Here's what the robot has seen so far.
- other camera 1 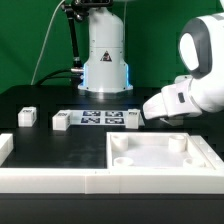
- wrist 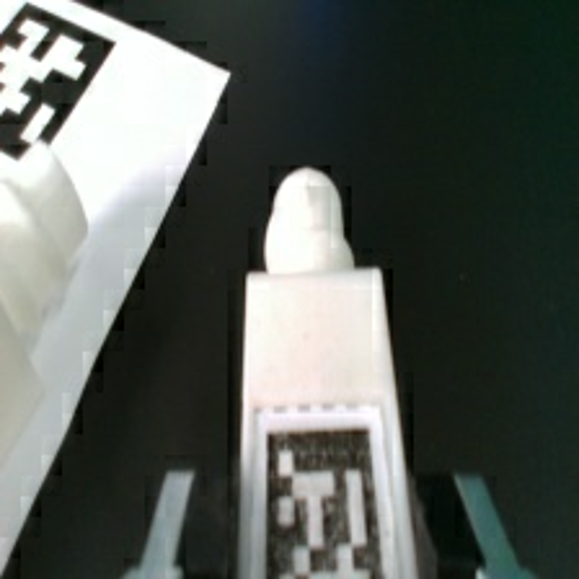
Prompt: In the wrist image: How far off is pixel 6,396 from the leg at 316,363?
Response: about 3.0 inches

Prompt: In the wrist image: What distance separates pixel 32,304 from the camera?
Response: about 4.1 inches

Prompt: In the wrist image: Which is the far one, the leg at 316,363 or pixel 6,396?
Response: pixel 6,396

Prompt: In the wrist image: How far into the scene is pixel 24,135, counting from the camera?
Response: about 5.8 inches

